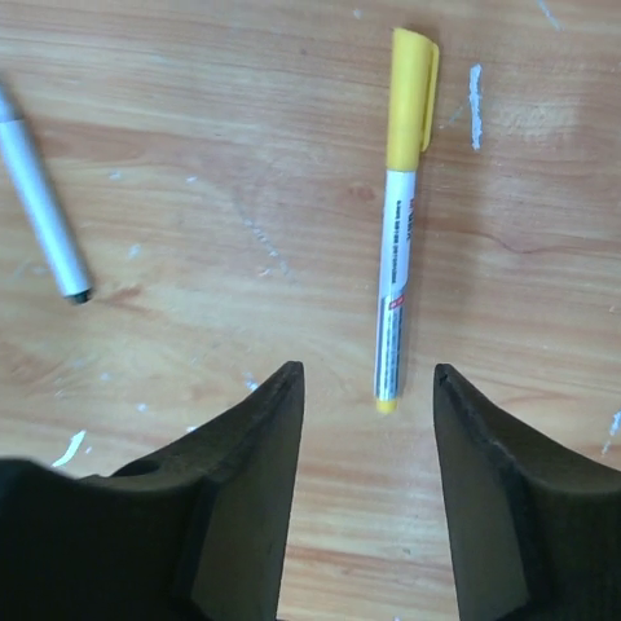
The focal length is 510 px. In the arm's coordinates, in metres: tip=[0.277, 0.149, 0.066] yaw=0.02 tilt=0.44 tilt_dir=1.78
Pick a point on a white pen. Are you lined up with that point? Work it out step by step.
White pen: pixel (12, 136)
Going straight down, the gripper lands at: (368, 297)
Gap right in the picture ≈ -0.127 m
Gap up in the picture ≈ 0.061 m
Picture right, in the arm's axes = (cos(yaw), sin(yaw)) = (cos(0.02), sin(0.02)) = (1.000, 0.020)
Picture up, in the arm's axes = (-sin(yaw), cos(yaw)) = (-0.020, 1.000)
Move = gap right × picture right + gap up × picture up = -0.127 × (1.000, 0.020) + 0.061 × (-0.020, 1.000) = (-0.128, 0.058) m
Target = tip + move = (0.277, 0.149) + (-0.128, 0.058) = (0.149, 0.207) m
Distance to move = √((-0.128)² + 0.058²) = 0.141 m
Lined up (within 0.02 m)? 0.141 ≥ 0.02, so no
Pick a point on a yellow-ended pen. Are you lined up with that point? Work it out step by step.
Yellow-ended pen: pixel (415, 61)
Going straight down, the gripper lands at: (368, 297)
Gap right in the picture ≈ 0.015 m
Gap up in the picture ≈ 0.085 m
Picture right, in the arm's axes = (cos(yaw), sin(yaw)) = (cos(0.02), sin(0.02)) = (1.000, 0.020)
Picture up, in the arm's axes = (-sin(yaw), cos(yaw)) = (-0.020, 1.000)
Move = gap right × picture right + gap up × picture up = 0.015 × (1.000, 0.020) + 0.085 × (-0.020, 1.000) = (0.013, 0.085) m
Target = tip + move = (0.277, 0.149) + (0.013, 0.085) = (0.290, 0.234) m
Distance to move = √(0.013² + 0.085²) = 0.086 m
Lined up (within 0.02 m)? 0.086 ≥ 0.02, so no
